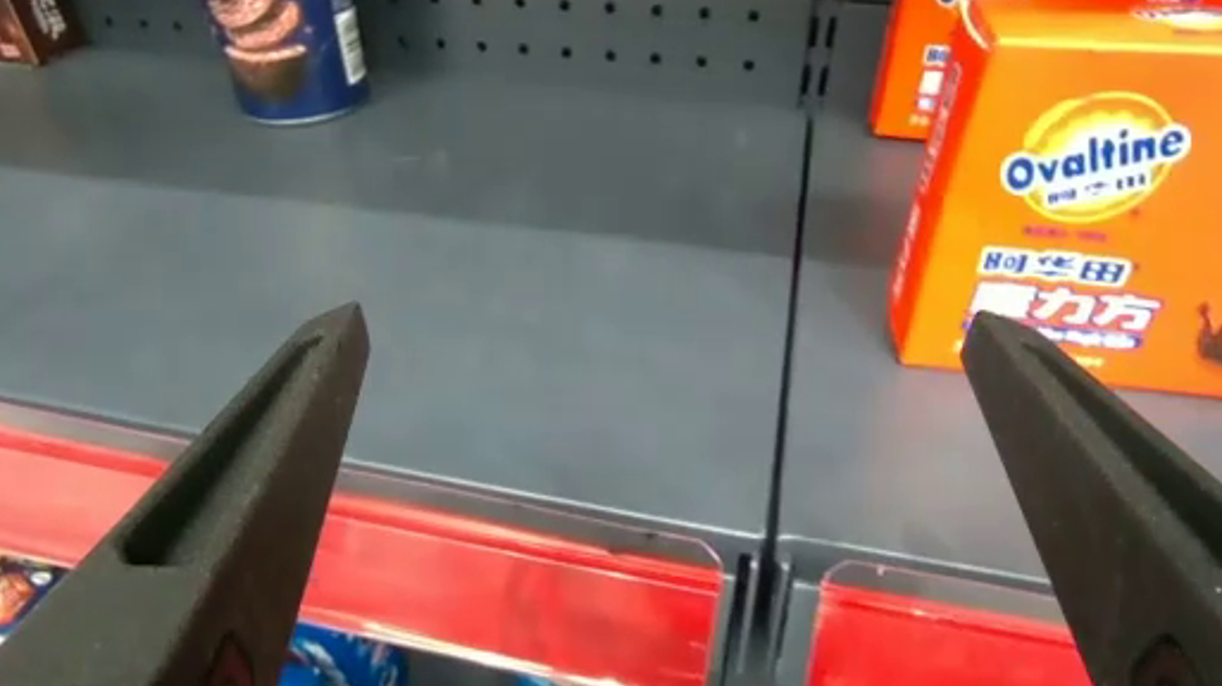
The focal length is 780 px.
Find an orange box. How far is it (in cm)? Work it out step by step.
Position in the image: (1146, 213)
Endpoints: (1134, 384), (1143, 10)
Size in pixels = √((1143 − 1134)² + (384 − 10)²) = 374 px
Physical size ≈ 10.5 cm
Distance from the camera = focal length × physical size / size in pixels = 780 × 10.5 / 374 = 21.9 cm
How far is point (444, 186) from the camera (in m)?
0.342
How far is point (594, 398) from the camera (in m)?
0.237
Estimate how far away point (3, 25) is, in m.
0.444
